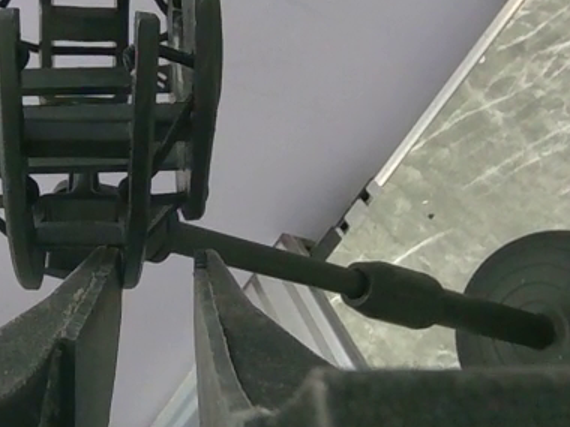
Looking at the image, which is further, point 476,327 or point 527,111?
point 527,111

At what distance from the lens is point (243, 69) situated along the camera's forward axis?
439 mm

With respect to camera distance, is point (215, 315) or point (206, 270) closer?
point (215, 315)

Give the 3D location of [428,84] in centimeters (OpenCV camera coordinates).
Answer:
(10.5, -9.7, 50.6)

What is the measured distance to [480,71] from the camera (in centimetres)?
44.4

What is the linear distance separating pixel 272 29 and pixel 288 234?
191mm

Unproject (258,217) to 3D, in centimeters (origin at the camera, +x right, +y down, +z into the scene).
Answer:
(-2.3, 0.3, 53.5)

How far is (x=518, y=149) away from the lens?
0.412 metres

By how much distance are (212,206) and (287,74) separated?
0.396 ft

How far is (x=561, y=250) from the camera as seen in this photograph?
14.46 inches

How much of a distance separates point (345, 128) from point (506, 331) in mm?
209

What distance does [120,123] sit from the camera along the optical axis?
0.122 m

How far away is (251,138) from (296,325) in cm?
15.3

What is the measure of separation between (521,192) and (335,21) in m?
0.159

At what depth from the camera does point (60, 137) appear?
4.62 inches

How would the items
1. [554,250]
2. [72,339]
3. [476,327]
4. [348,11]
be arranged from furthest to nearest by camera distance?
[348,11] → [554,250] → [476,327] → [72,339]

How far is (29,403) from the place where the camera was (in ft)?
0.210

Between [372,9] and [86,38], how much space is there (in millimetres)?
318

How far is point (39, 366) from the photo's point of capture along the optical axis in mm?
76

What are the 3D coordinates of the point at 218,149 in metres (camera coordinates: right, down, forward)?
(-0.050, -0.047, 0.474)

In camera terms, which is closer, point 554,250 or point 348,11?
point 554,250

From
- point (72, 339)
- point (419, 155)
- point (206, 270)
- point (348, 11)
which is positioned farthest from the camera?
point (419, 155)

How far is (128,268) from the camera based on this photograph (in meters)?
0.141
